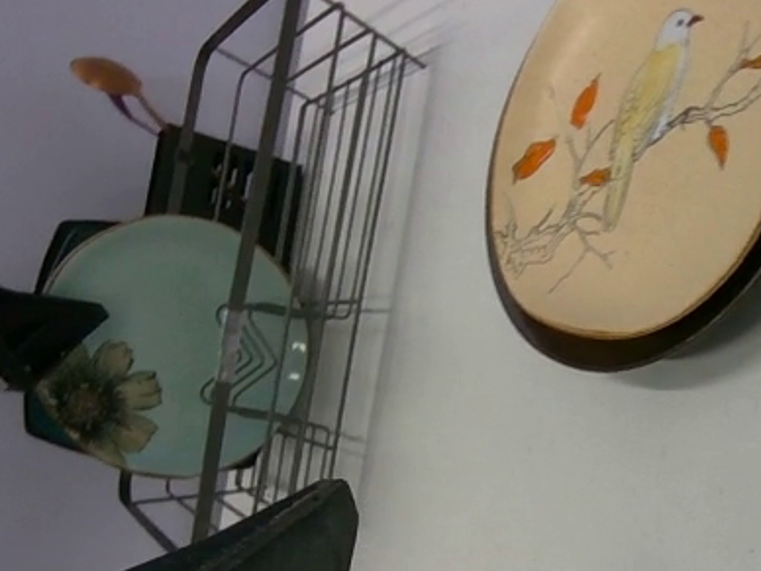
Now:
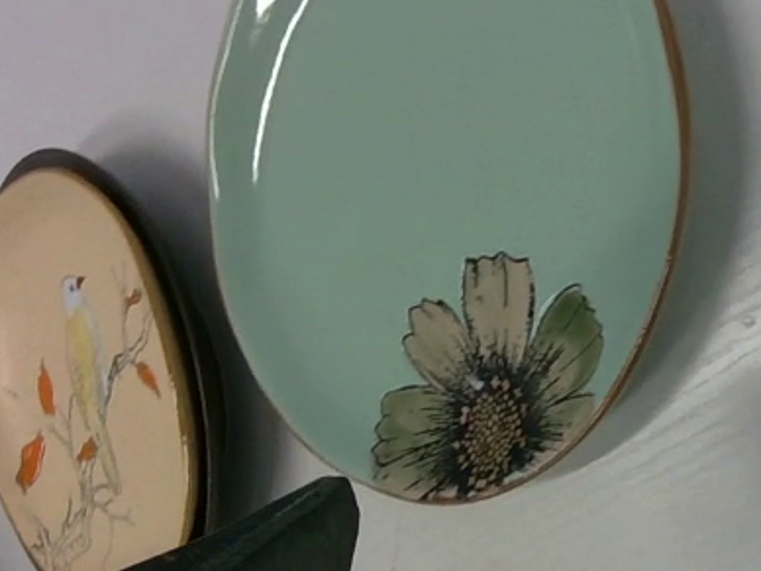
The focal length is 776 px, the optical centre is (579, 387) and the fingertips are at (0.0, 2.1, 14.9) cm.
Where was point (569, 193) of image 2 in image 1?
out of view
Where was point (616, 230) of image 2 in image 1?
out of view
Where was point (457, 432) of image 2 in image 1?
out of view
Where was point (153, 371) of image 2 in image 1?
[730, 141]
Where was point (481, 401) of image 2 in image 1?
out of view
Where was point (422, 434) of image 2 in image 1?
out of view
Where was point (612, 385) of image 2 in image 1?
out of view
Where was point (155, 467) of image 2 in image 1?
[671, 229]
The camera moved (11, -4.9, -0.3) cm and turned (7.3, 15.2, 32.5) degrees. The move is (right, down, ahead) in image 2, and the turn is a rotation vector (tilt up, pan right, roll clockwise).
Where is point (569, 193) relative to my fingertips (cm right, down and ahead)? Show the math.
Match in image 1: out of view, so can't triangulate
Depth ≈ 22.0 cm
Right of the camera = (x − centre x) × depth ÷ focal length = (569 − 579) × 22.0 ÷ 776 = -0.3 cm
Down from the camera = (y − centre y) × depth ÷ focal length = (193 − 387) × 22.0 ÷ 776 = -5.5 cm
Offset = (right, down, depth) − fingertips = (-0.3, -5.5, 22.0) − (0.0, 2.1, 14.9) = (-0.3, -7.6, 7.1) cm
Would the fingertips close on that exact spot? no
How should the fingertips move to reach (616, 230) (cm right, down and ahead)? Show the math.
Match in image 1: out of view, so can't triangulate
Depth ≈ 21.2 cm
Right of the camera = (x − centre x) × depth ÷ focal length = (616 − 579) × 21.2 ÷ 776 = 1.0 cm
Down from the camera = (y − centre y) × depth ÷ focal length = (230 − 387) × 21.2 ÷ 776 = -4.3 cm
Offset = (right, down, depth) − fingertips = (1.0, -4.3, 21.2) − (0.0, 2.1, 14.9) = (1.0, -6.4, 6.3) cm
Would the fingertips close on that exact spot? no
